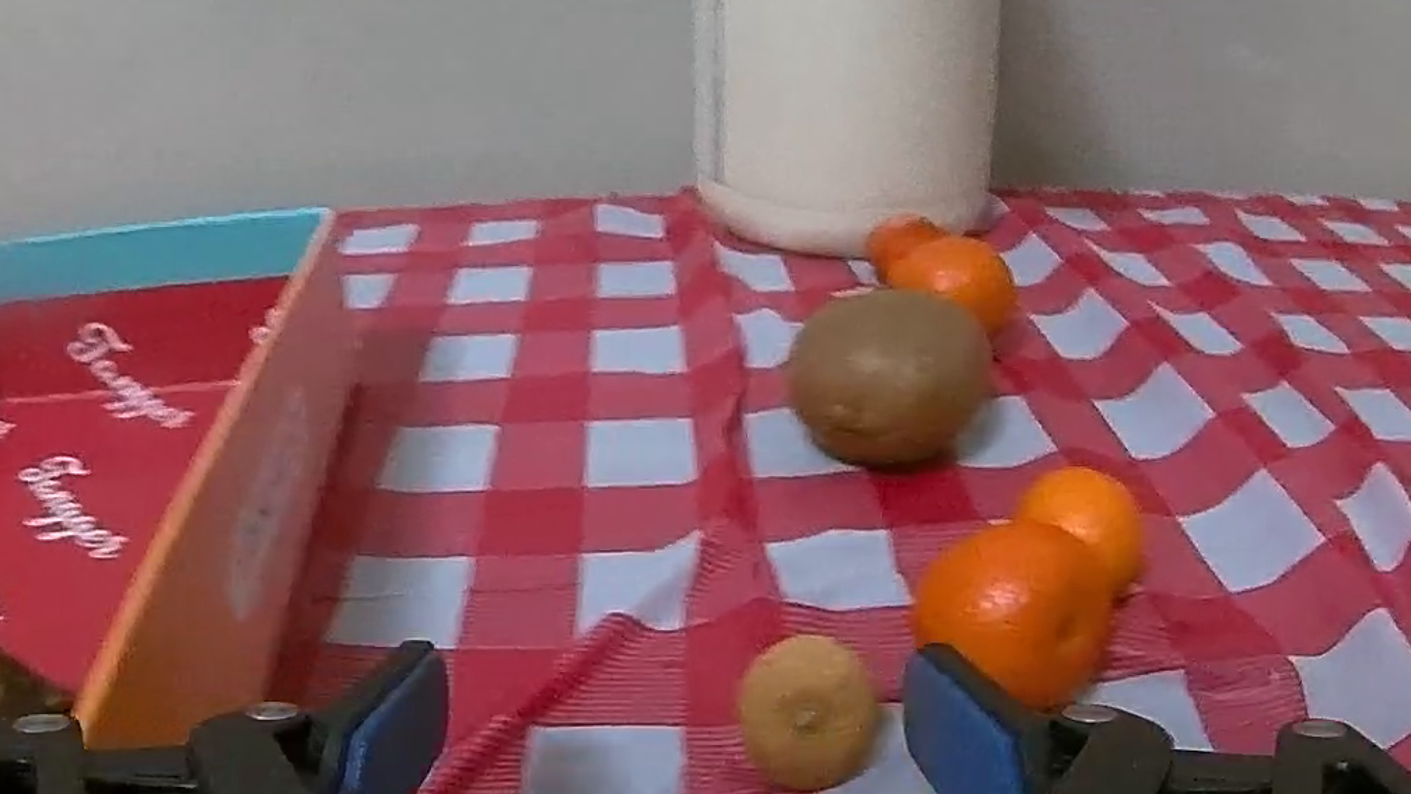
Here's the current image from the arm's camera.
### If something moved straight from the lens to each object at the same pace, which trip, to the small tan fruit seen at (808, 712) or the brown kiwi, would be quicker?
the small tan fruit

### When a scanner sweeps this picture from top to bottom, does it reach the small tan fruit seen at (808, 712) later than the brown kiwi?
yes

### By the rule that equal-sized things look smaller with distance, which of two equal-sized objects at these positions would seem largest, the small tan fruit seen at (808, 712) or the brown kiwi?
the small tan fruit

